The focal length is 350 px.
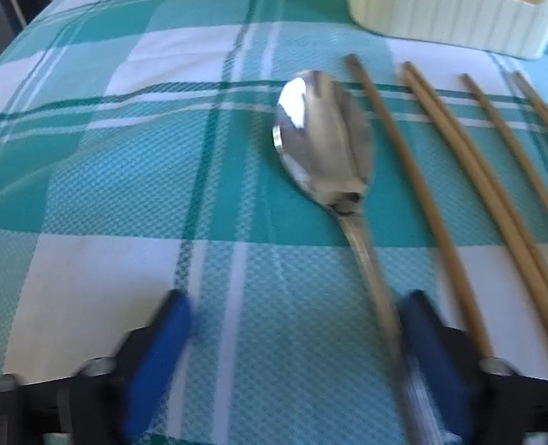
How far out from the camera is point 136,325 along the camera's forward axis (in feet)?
0.396

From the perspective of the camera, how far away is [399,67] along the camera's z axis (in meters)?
0.186

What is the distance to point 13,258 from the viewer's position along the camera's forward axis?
5.38 inches

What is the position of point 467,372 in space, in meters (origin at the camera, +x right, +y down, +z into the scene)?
(0.045, 0.036, 0.068)

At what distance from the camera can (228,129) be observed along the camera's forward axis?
0.165m

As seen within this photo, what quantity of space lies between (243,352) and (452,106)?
161 mm

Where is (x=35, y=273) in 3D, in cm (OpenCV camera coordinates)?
(-11.0, 2.5, 13.3)

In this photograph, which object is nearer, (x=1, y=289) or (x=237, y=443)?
(x=237, y=443)

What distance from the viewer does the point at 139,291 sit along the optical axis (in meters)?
0.128

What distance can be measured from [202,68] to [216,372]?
166 millimetres

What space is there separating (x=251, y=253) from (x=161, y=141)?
0.076 metres

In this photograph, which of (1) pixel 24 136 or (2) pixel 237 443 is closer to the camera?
(2) pixel 237 443

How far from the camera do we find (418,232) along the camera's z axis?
0.132 metres

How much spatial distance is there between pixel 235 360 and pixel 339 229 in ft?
0.206

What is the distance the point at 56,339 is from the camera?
118 millimetres

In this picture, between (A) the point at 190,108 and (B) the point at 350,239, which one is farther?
(A) the point at 190,108

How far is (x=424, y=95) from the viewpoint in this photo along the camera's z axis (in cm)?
16.6

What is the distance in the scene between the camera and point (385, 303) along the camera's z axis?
11.9 cm

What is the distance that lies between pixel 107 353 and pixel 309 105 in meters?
0.127

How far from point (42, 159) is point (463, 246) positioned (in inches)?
8.58

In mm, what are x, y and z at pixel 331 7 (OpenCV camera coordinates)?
(41, -162, 227)

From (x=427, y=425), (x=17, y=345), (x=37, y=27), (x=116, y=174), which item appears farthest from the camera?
(x=37, y=27)

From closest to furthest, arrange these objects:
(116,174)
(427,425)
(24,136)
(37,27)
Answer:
1. (427,425)
2. (116,174)
3. (24,136)
4. (37,27)
